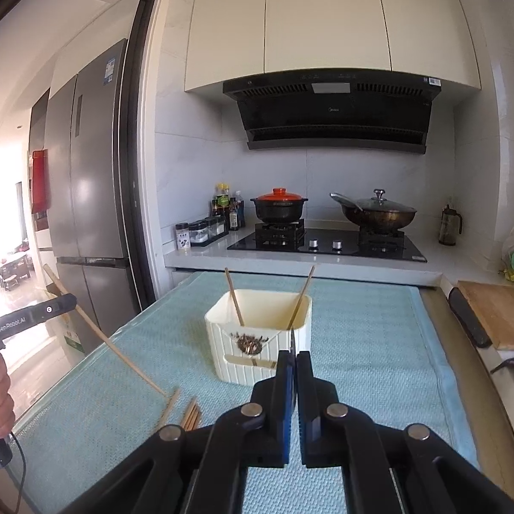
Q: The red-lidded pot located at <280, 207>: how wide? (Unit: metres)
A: Approx. 0.202 m.
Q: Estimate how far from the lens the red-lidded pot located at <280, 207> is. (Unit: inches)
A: Approx. 40.7 in.
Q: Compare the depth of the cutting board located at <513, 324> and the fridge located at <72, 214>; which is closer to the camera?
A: The cutting board.
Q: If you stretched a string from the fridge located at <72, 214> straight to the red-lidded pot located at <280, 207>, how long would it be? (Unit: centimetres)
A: Approx. 108.7 cm.
